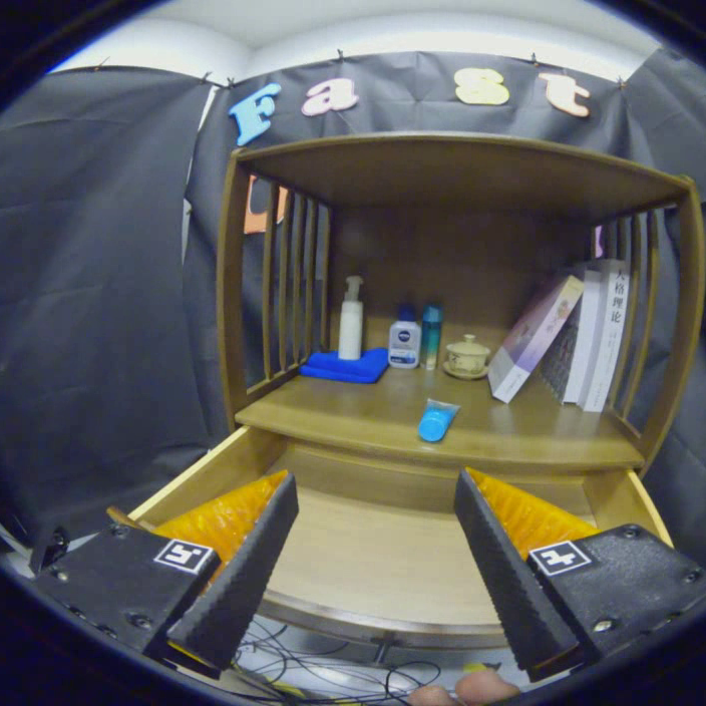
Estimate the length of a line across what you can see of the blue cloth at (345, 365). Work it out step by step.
True size ≈ 15.1 cm
Opposite edges: (303, 365), (387, 365)
Size in the image = 387 - 303 = 84 px
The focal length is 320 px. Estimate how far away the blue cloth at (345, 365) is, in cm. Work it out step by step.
Distance from the camera = focal length · true size / size in the image = 320 · 15.1 / 84 = 57.5 cm
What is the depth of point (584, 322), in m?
0.436
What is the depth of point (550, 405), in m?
0.462
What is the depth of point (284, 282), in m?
0.485
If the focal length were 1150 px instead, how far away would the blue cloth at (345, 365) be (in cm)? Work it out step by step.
Distance from the camera = focal length · true size / size in the image = 1150 · 15.1 / 84 = 206.7 cm
